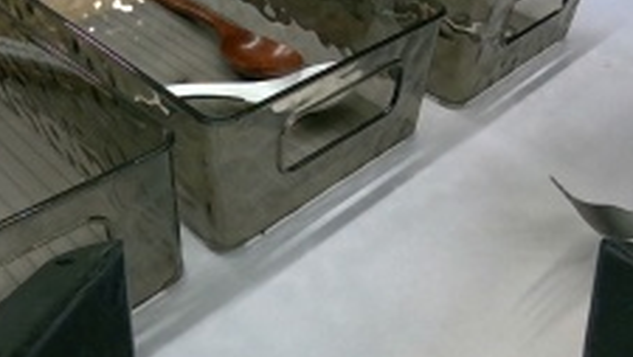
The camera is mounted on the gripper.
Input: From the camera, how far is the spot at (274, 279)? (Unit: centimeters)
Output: 27.5 cm.
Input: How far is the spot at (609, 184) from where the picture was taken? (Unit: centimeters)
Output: 34.3 cm.
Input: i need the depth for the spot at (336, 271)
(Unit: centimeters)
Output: 28.2 cm.
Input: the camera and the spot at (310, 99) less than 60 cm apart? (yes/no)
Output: Yes.
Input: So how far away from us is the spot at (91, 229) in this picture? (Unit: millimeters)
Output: 213 mm.
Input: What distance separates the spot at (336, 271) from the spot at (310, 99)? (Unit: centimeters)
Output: 7.9 cm.
